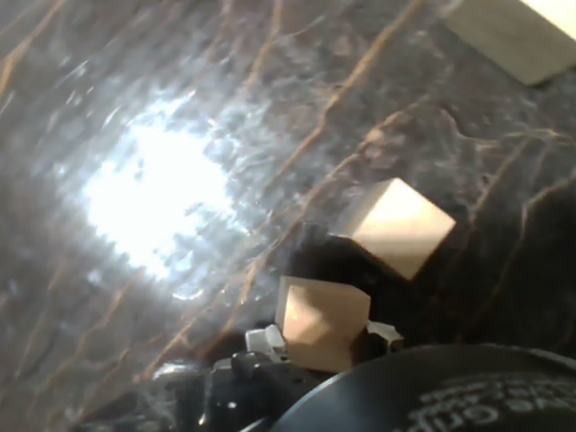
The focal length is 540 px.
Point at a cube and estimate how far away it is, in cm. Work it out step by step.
Pixel: (394, 222)
Opposite edges: (372, 254), (419, 193)
Span in pixels = √((419 − 372)² + (254 − 193)²) = 77 px
Real span ≈ 3.1 cm
Depth = focal length × real span ÷ span in pixels = 540 × 3.1 ÷ 77 = 21.7 cm
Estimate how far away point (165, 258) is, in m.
0.251
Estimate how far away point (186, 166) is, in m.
0.250
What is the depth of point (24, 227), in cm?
25.2
